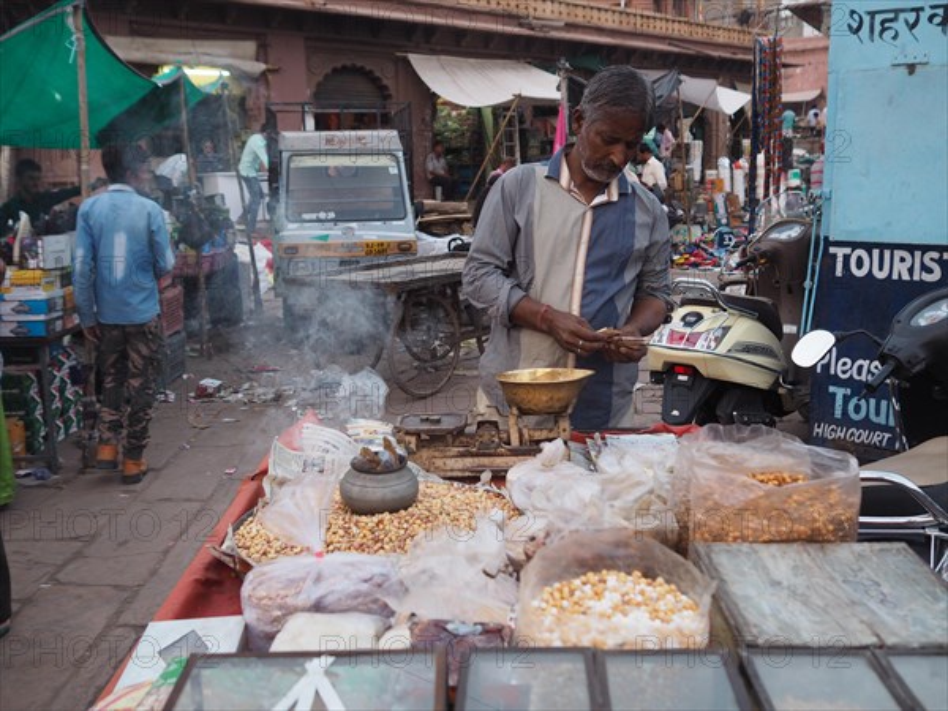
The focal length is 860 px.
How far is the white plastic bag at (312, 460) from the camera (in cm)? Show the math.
Edge pixels: (267, 469), (356, 444)
Physical span ≈ 25.5 cm
Span in pixels = √((356 - 267)² + (469 - 444)²) = 92 px
Distance from the camera = focal length · physical span / span in pixels = 860 · 25.5 / 92 = 238.4 cm
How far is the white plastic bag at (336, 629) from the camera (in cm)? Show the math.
Edge pixels: (278, 632), (384, 631)
Physical span ≈ 19.3 cm
Span in pixels = √((384 - 278)² + (632 - 631)²) = 106 px
Distance from the camera = focal length · physical span / span in pixels = 860 · 19.3 / 106 = 156.6 cm
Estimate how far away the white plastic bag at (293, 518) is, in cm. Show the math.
Edge pixels: (312, 472), (312, 553)
Physical span ≈ 19.3 cm
Span in pixels = 553 - 472 = 81 px
Distance from the camera = focal length · physical span / span in pixels = 860 · 19.3 / 81 = 204.9 cm
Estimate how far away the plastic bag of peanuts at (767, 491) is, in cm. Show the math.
Edge pixels: (672, 485), (860, 485)
Physical span ≈ 38.0 cm
Span in pixels = 860 - 672 = 188 px
Distance from the camera = focal length · physical span / span in pixels = 860 · 38.0 / 188 = 173.8 cm
